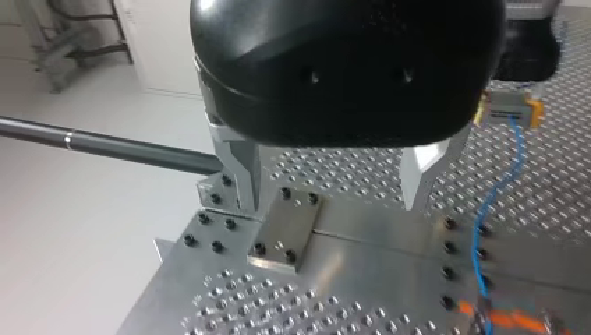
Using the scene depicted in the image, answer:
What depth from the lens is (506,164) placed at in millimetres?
493

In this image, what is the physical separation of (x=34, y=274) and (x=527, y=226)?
55.79 inches

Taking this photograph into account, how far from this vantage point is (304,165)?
19.69 inches

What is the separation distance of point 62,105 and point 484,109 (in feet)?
6.490

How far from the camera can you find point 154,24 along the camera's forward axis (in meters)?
1.705

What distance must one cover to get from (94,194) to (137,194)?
0.539 ft

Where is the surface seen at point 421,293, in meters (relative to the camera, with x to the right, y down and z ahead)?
(0.104, 0.097, 0.365)

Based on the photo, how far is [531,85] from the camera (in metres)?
0.623

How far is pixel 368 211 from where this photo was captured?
44.1 cm

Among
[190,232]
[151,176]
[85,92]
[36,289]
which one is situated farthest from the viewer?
[85,92]

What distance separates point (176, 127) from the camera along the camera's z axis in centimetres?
176.3

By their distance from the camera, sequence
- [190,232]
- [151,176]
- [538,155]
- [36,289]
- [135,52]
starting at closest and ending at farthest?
[190,232] < [538,155] < [36,289] < [151,176] < [135,52]

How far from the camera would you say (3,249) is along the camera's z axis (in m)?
1.405

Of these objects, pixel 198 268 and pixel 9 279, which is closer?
pixel 198 268

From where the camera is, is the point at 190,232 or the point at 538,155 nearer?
the point at 190,232

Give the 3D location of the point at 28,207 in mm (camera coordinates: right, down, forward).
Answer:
(-990, 97, 1548)

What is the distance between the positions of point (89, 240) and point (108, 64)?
1.141 metres

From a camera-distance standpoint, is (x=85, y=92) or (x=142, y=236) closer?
(x=142, y=236)

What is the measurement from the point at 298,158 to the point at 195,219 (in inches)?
5.70

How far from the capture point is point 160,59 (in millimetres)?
1813

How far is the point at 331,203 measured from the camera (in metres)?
0.452

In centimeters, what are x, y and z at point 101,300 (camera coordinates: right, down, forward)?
(-59.4, 35.8, 126.8)

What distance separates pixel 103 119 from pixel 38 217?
51.1 cm
